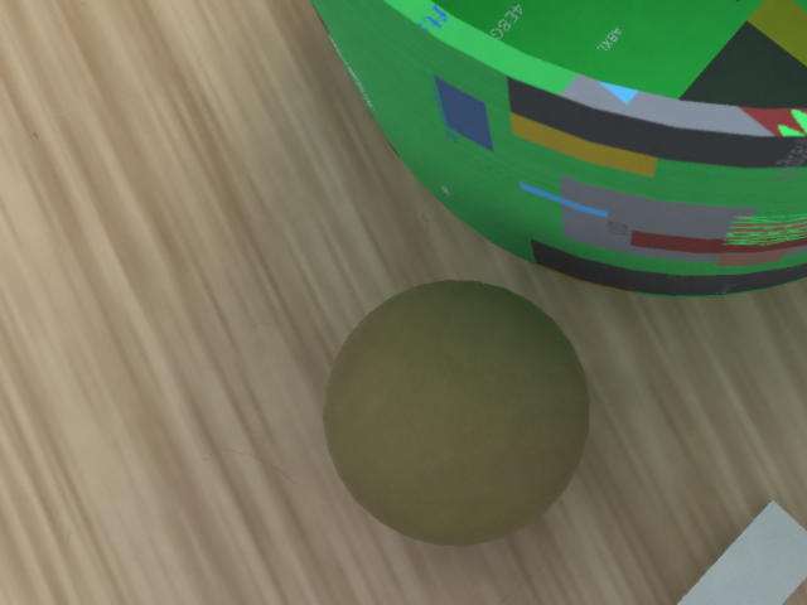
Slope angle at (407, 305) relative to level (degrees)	51°
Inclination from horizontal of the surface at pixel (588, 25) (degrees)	0°
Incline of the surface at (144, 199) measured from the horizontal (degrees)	0°
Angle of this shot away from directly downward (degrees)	13°
